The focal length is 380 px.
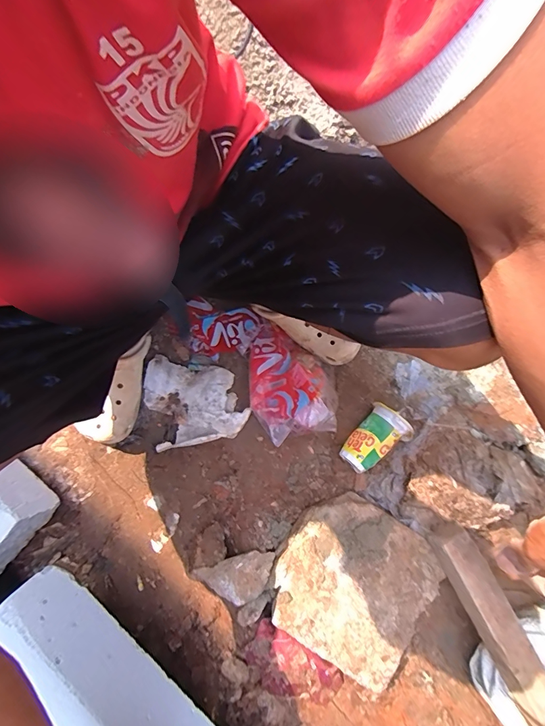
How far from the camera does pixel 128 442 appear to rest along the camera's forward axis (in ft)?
1.969

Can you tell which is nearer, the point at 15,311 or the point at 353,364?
the point at 15,311

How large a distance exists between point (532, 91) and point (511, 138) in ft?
0.050

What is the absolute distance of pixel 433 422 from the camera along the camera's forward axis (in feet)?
1.903

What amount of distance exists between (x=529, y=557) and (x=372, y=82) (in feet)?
1.235

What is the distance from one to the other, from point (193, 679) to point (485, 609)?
38.7cm

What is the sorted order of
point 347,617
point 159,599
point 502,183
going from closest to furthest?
point 502,183, point 347,617, point 159,599

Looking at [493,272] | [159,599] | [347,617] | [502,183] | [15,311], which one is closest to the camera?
[502,183]

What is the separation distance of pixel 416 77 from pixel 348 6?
3.4 cm

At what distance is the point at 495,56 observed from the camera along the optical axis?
137 millimetres

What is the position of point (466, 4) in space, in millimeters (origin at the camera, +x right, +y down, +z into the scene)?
(64, -118, 126)

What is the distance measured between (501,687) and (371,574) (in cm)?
19.6

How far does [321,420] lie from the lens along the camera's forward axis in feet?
1.728

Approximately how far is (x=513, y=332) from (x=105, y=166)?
0.262m

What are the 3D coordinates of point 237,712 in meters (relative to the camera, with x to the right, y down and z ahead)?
(-0.045, 0.455, 0.499)

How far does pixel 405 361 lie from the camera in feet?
2.018

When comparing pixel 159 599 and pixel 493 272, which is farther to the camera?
pixel 159 599

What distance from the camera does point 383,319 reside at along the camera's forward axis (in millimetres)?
271

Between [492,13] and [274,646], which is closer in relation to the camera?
[492,13]

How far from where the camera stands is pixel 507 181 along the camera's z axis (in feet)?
0.525

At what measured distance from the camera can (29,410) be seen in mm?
307

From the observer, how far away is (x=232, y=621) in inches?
21.57

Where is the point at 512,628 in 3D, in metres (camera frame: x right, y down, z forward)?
(0.273, 0.301, 0.435)
